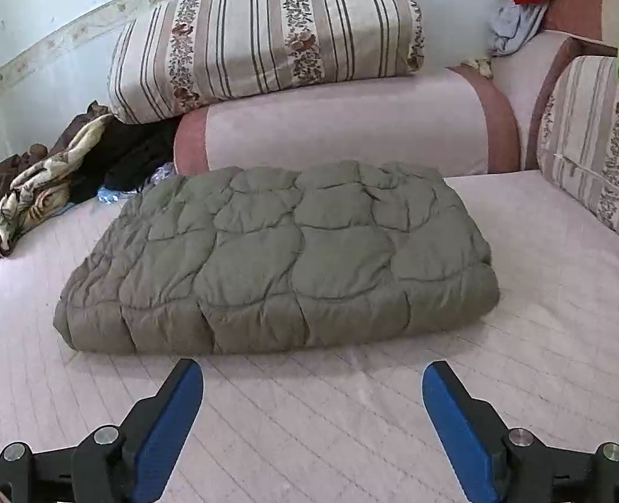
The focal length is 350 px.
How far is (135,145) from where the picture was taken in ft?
2.805

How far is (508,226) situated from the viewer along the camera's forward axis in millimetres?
543

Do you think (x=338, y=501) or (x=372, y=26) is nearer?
(x=338, y=501)

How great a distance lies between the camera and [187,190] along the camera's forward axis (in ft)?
1.688

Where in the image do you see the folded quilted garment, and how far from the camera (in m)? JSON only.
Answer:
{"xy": [284, 253], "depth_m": 0.367}

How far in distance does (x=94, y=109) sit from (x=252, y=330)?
3.138ft

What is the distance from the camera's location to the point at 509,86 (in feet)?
2.458

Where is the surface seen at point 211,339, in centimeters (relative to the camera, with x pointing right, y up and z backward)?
(-10.4, -9.2, -35.4)

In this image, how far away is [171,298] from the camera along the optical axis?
343 mm

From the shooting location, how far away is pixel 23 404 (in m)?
0.321

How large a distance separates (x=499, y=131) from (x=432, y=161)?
0.195 m

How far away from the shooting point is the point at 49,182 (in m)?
0.765

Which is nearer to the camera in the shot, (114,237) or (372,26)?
(114,237)

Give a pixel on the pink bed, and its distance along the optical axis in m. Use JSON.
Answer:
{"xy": [319, 448], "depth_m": 0.279}

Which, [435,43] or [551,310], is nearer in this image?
[551,310]

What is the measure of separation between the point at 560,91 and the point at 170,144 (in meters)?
0.967

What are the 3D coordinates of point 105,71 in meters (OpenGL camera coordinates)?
(-0.648, 0.584, -0.880)

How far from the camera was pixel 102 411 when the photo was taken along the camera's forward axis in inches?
12.74

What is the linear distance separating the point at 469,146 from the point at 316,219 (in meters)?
0.514
